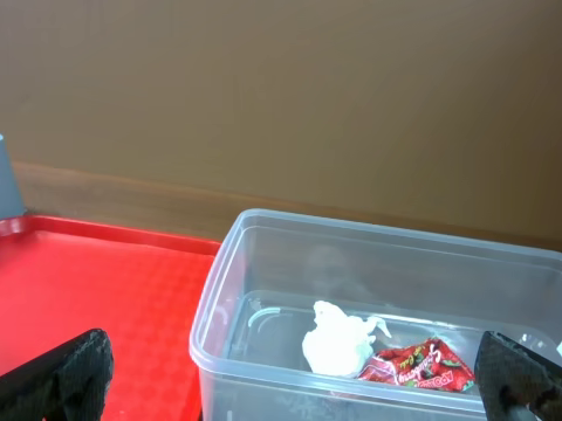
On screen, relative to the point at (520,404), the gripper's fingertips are higher.
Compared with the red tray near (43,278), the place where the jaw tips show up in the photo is lower.
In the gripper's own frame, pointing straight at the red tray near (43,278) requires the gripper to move down.
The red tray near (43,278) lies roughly 0.376 m from the fingertips.
